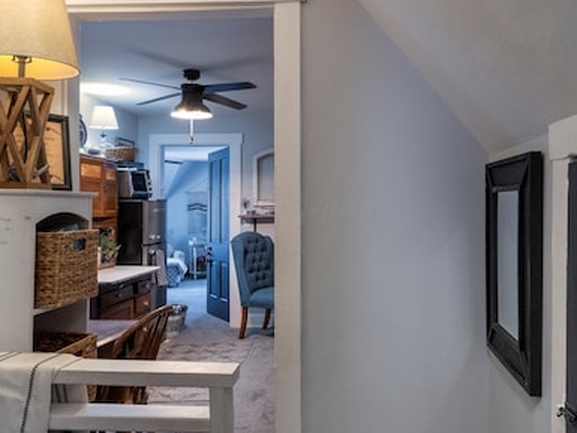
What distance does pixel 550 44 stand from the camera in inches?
37.5

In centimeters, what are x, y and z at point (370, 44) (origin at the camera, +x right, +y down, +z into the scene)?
(30, -64, 190)

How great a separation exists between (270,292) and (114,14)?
370 cm

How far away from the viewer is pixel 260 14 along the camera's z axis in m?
1.99

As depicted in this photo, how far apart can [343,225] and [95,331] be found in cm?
133

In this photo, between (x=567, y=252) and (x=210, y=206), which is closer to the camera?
(x=567, y=252)

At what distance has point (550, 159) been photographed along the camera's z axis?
4.08 feet

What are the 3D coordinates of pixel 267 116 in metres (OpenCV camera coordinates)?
(-0.25, -1.19, 6.06)

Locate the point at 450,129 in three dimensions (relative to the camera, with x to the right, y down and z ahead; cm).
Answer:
(60, -32, 191)

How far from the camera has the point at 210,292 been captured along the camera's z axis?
21.5 feet

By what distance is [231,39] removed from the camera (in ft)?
11.6

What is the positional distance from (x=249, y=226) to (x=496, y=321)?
14.3ft

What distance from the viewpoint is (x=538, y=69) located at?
3.52 feet

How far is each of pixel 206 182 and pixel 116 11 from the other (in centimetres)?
818

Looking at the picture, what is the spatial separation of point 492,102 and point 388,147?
1.67ft

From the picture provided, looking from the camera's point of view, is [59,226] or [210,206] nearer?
[59,226]

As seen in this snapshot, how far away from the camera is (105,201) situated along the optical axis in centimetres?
450

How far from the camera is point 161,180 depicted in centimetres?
642

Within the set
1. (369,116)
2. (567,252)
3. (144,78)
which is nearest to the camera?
(567,252)

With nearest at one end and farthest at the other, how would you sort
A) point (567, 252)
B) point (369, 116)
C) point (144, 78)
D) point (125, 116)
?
point (567, 252)
point (369, 116)
point (144, 78)
point (125, 116)

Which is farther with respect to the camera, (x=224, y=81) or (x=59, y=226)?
(x=224, y=81)

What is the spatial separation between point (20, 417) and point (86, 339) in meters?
0.60

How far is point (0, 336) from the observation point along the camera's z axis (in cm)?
154
